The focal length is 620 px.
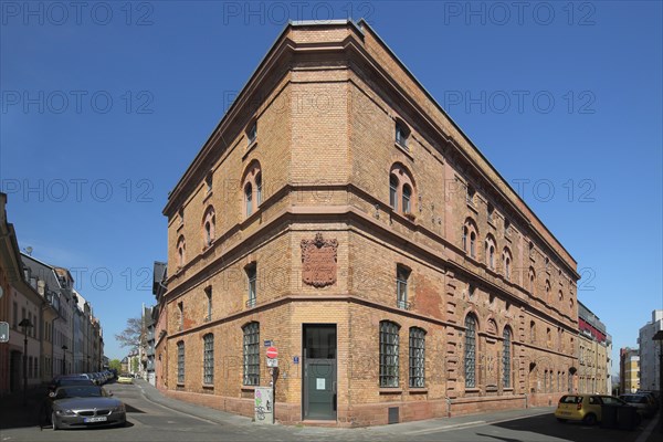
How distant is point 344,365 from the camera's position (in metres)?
19.9

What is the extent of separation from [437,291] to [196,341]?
43.3ft

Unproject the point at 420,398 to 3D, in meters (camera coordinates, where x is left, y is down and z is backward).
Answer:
(-3.46, 6.90, -24.17)

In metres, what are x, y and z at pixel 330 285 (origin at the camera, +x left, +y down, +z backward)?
(0.02, 2.12, -20.38)

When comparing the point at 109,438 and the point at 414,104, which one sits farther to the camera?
the point at 414,104

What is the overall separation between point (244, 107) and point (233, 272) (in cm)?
691

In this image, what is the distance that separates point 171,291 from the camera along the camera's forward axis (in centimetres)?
3941

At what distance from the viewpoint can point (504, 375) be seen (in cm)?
3622

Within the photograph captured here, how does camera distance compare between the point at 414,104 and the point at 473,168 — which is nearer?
the point at 414,104

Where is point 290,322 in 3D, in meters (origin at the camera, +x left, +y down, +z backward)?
(1.34, 3.27, -20.11)

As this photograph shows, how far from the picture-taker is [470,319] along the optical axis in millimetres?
31188

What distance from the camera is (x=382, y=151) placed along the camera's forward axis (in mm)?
23312

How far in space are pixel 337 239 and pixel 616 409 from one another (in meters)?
14.4

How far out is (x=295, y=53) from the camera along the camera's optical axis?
2134 centimetres

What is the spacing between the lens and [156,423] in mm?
19594

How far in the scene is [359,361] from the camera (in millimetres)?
20375

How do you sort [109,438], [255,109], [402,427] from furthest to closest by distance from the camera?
[255,109]
[402,427]
[109,438]

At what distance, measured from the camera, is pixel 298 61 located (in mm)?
21562

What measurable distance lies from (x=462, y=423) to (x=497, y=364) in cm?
1208

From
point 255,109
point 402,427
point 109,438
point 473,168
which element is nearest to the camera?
point 109,438

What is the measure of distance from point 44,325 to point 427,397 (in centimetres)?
3989

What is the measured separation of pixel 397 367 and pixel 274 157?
8.90m

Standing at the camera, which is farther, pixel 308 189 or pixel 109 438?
pixel 308 189
